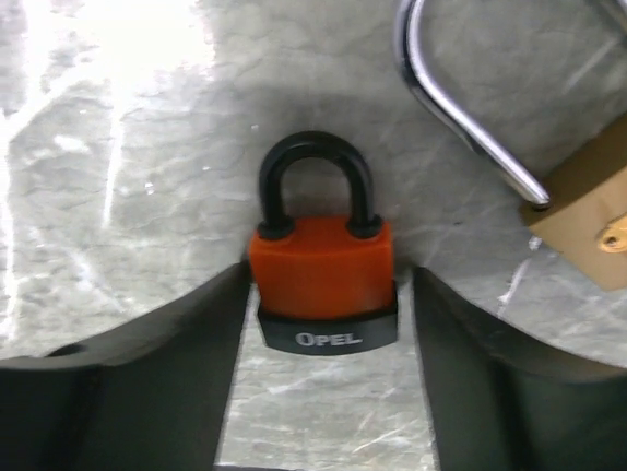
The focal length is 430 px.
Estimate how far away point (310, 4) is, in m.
0.097
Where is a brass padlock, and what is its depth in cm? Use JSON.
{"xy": [617, 207], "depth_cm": 11.2}
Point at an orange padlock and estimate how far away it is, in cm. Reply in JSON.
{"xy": [321, 269], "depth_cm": 12.2}
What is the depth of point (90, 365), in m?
0.061
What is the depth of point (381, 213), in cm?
13.5
